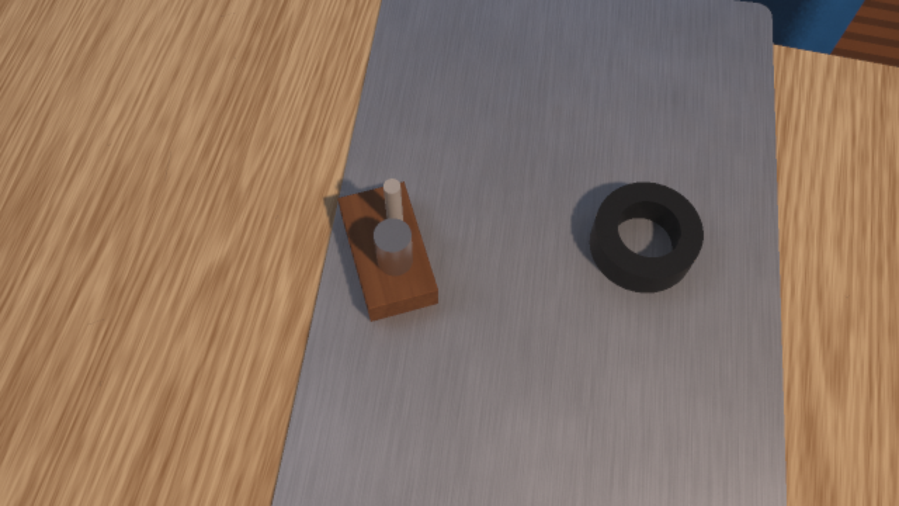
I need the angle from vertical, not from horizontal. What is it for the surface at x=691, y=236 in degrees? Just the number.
90
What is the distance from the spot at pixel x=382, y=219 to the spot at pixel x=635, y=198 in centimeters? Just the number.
13
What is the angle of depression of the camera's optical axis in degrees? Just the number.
65
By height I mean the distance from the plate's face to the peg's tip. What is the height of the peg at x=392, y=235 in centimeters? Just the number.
3
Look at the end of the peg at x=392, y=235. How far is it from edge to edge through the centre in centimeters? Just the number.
2
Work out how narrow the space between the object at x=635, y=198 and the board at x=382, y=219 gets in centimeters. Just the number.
8
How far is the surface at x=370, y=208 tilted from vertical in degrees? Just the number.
90
